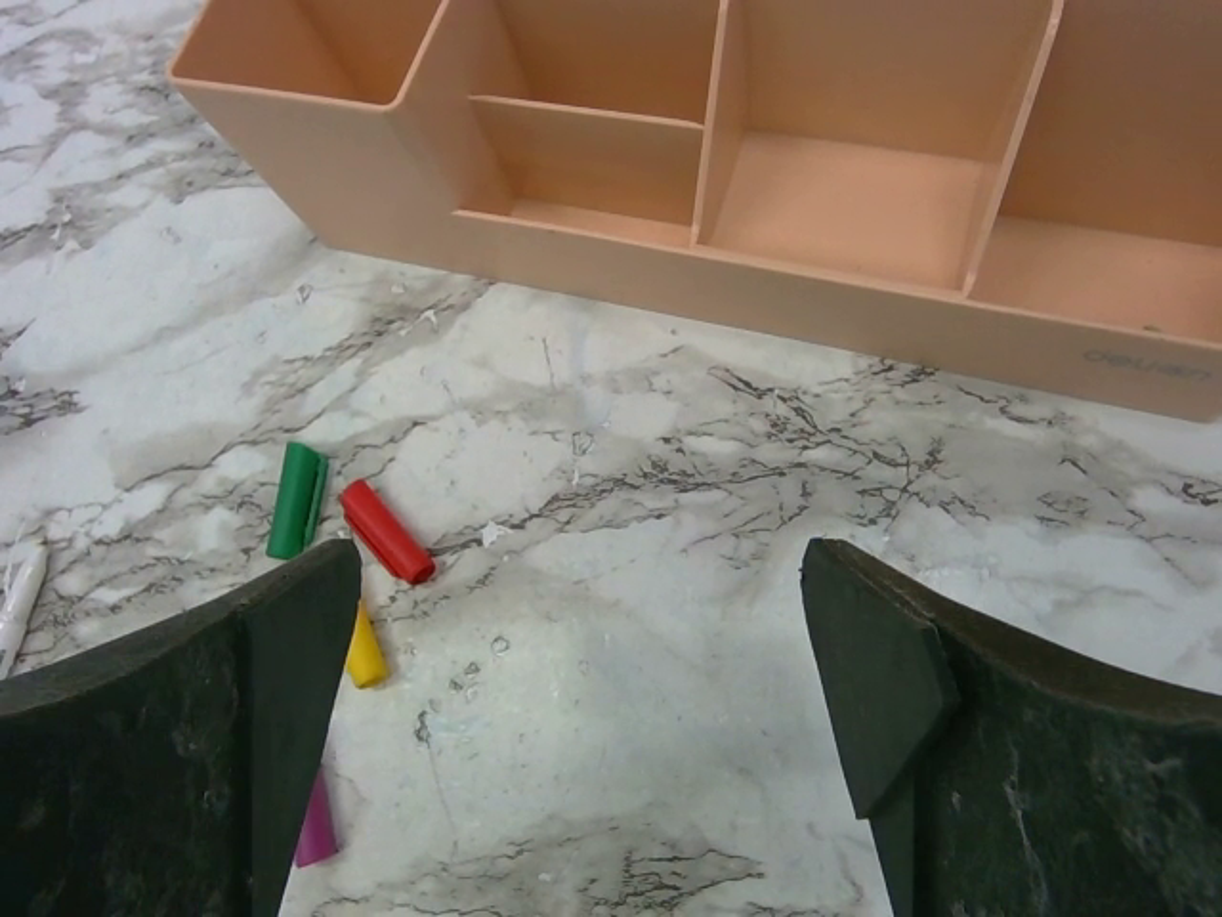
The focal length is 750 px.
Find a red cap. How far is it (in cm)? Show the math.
Position in the image: (367, 514)
Endpoints: (346, 491), (425, 582)
Size in pixels = sqrt((425 - 346)^2 + (582 - 491)^2) = 121 px
True size ≈ 4.2 cm
Depth = focal length * true size / size in pixels = 750 * 4.2 / 121 = 26.0 cm
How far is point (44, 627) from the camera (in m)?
0.28
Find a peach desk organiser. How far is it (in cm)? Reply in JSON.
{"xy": [965, 186], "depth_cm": 23.4}
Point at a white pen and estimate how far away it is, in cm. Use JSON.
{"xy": [20, 602], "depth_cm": 27.7}
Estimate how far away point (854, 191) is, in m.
0.24
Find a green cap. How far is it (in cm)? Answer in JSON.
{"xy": [302, 476], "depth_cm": 26.4}
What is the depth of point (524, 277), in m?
0.28
